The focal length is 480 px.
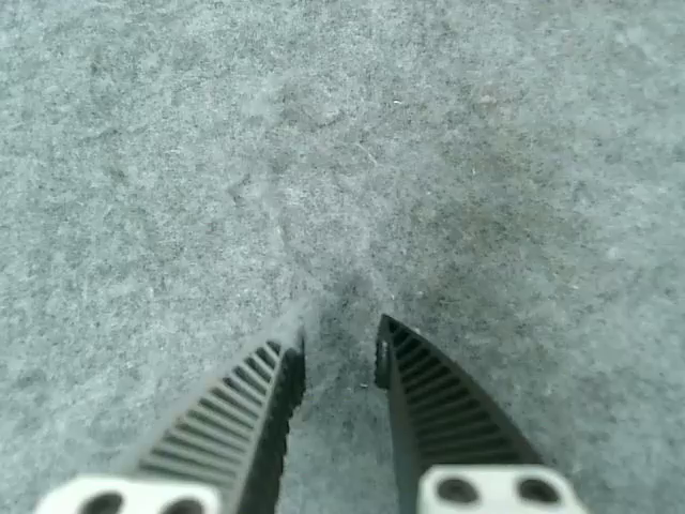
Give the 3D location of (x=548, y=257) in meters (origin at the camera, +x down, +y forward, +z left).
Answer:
(-0.001, 0.166, -0.071)

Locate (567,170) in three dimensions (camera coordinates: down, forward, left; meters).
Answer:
(-0.032, 0.175, -0.082)

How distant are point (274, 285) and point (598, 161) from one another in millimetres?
125

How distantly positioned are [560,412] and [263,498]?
10.4 cm

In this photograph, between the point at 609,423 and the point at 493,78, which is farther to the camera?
the point at 493,78

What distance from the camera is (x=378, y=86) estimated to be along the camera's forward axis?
0.612ft

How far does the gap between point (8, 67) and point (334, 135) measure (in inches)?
5.31

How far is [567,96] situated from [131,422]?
0.630 ft

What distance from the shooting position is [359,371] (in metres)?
0.156

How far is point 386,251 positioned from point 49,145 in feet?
0.434

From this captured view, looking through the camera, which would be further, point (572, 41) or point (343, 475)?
point (572, 41)

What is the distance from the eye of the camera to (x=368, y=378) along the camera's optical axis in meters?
0.155

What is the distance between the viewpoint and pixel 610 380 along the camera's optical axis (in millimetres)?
154

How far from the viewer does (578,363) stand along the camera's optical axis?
15.6 cm

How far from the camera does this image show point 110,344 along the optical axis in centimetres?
16.1

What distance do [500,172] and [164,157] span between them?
12.4 centimetres

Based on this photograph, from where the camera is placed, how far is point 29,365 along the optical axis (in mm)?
159

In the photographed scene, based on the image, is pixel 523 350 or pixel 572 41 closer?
pixel 523 350

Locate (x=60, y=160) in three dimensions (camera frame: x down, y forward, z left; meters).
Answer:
(-0.037, 0.180, 0.104)

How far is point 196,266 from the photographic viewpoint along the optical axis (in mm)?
167

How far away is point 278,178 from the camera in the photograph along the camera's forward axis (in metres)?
0.176
